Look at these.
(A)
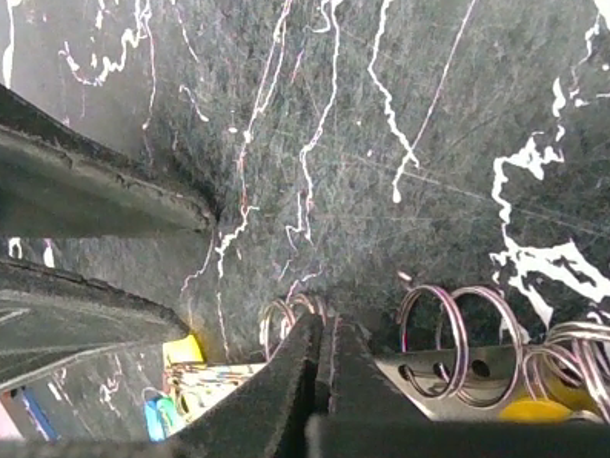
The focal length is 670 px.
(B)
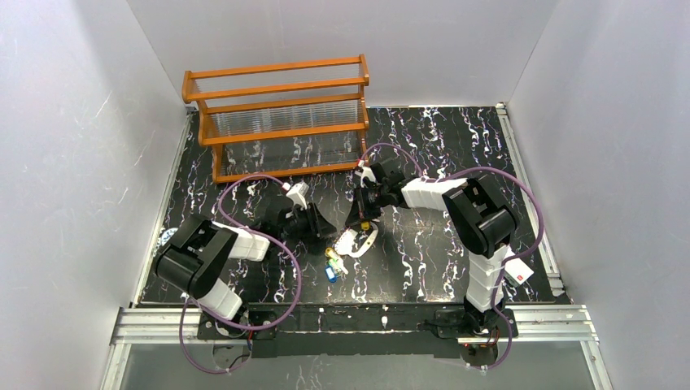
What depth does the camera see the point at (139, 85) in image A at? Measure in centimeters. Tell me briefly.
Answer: About 19.7 cm.
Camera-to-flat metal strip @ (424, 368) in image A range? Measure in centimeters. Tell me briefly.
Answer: Roughly 14.0 cm.
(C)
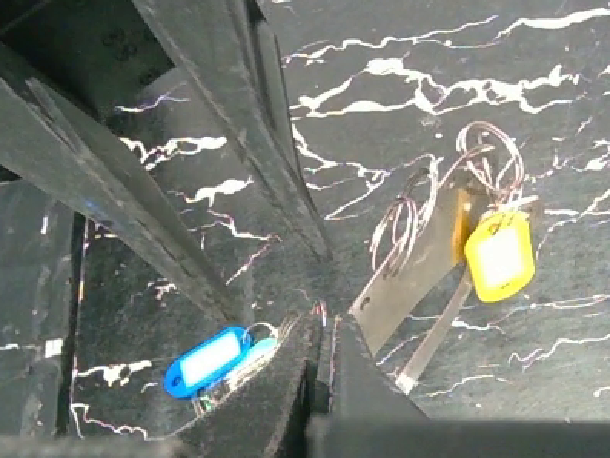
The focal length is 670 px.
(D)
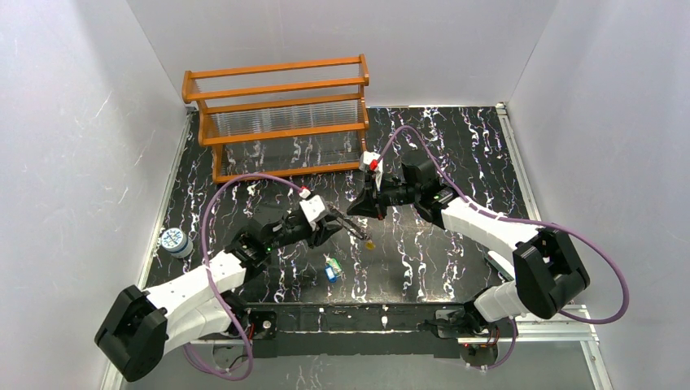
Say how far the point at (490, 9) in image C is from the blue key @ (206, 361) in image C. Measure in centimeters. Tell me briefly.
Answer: Approximately 25.1 cm.
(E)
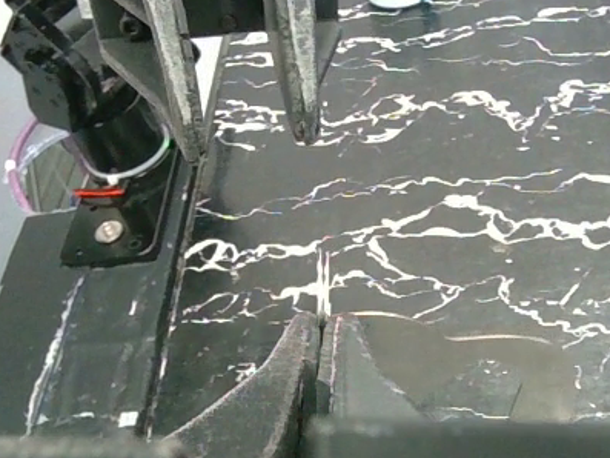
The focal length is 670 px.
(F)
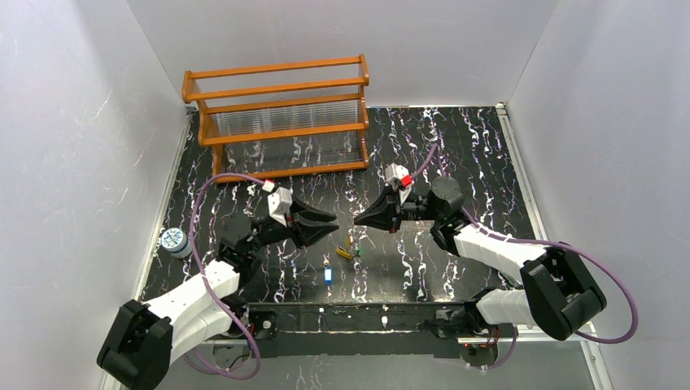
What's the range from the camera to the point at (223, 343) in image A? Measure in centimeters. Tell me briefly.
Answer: It's about 21.0 cm away.
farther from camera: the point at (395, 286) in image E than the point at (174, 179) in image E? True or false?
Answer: false
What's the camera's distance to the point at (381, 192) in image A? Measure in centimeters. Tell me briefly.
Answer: About 13.8 cm.
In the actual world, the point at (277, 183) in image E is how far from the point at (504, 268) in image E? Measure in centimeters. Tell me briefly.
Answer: Around 17.5 cm.
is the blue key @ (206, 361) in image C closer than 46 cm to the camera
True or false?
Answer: true
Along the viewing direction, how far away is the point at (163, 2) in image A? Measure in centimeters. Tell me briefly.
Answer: It's roughly 17.4 cm from the lens.
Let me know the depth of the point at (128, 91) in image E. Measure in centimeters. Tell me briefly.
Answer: About 47.1 cm.
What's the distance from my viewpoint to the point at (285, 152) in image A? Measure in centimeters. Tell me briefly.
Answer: About 15.7 cm.
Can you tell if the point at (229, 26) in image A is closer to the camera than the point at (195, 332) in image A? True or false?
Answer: true
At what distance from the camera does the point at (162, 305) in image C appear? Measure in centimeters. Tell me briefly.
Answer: Around 36.0 cm.
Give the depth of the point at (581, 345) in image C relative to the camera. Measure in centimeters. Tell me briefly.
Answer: Its depth is about 28.8 cm.
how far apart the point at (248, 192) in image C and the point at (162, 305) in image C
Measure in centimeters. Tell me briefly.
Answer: Roughly 7.6 cm in a straight line.
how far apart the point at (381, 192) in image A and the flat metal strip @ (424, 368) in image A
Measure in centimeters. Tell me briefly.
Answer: Estimated: 3.8 cm.
